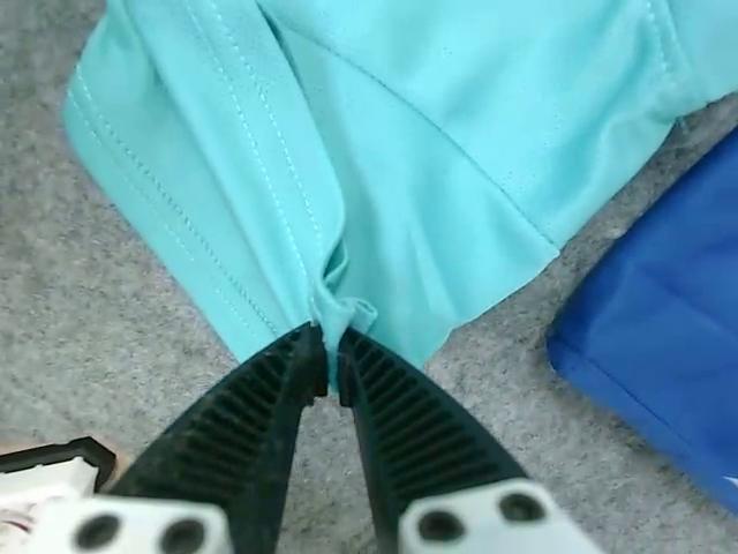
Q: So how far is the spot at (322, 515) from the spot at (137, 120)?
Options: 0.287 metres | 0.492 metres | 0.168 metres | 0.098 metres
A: 0.168 metres
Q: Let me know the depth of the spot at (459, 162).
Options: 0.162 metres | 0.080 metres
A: 0.162 metres
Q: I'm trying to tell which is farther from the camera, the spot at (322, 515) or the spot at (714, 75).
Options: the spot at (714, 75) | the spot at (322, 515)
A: the spot at (322, 515)
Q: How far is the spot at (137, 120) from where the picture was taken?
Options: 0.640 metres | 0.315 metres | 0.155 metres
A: 0.155 metres
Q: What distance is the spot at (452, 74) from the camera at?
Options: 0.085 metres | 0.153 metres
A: 0.153 metres
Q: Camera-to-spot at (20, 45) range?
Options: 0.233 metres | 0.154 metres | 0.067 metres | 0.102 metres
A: 0.154 metres
